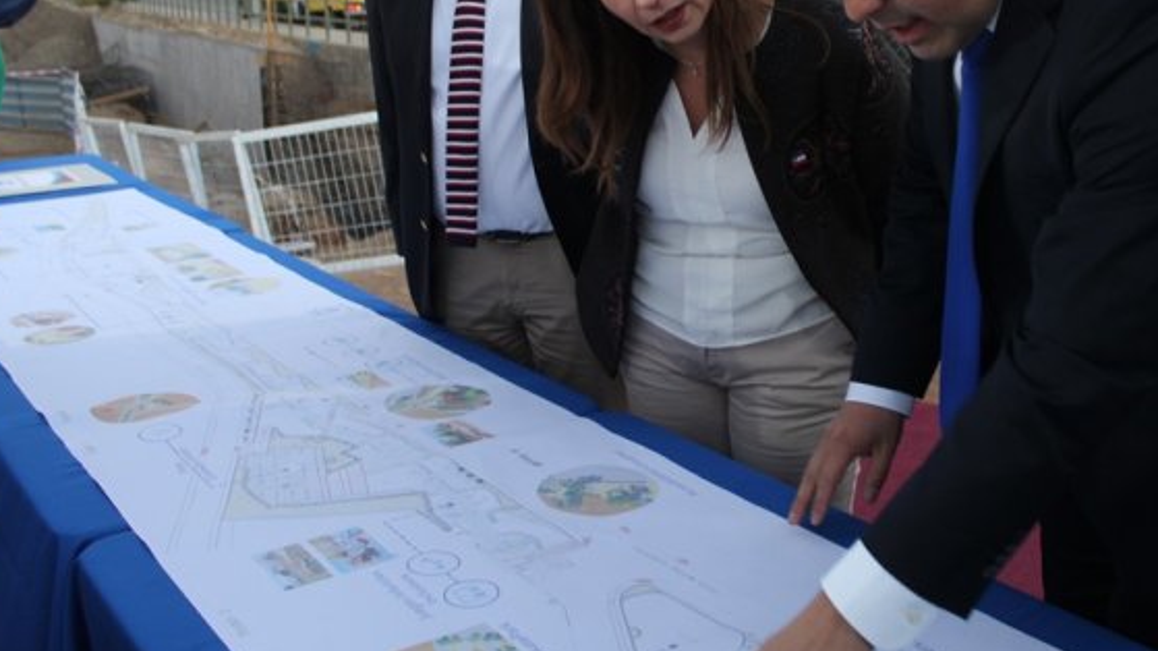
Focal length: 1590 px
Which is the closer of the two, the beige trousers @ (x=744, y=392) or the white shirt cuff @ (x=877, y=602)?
white shirt cuff

